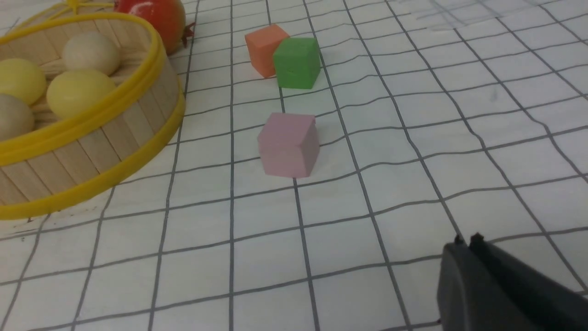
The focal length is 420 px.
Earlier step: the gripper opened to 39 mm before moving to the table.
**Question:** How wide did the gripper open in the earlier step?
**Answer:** 39 mm

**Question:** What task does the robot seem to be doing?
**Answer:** It seems to be getting ready to pick up or sort items on the table.

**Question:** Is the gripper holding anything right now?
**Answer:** No, nothing visible

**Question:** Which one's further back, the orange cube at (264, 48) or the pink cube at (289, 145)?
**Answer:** the orange cube

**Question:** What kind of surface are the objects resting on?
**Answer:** A white surface with a dark grid

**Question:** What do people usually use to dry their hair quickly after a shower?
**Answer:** A hair dryer

